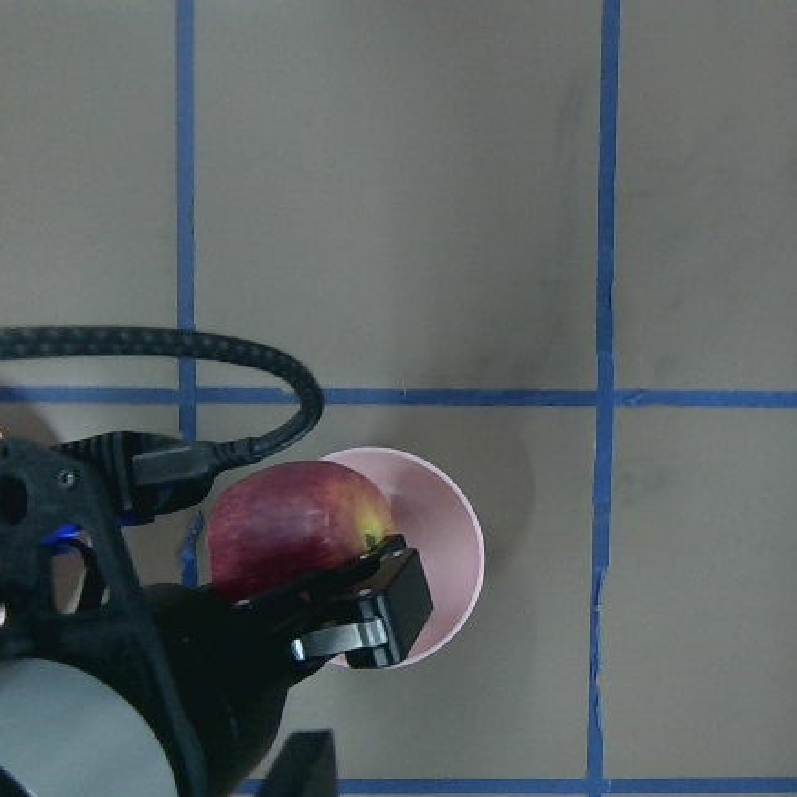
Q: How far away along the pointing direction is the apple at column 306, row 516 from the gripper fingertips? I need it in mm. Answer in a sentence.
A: The gripper's remaining advance to be level with the apple at column 306, row 516 is 189 mm.
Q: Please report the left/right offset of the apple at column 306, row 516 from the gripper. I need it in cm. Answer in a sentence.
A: The TCP must translate sideways to align with the apple at column 306, row 516, by 10.4 cm left.
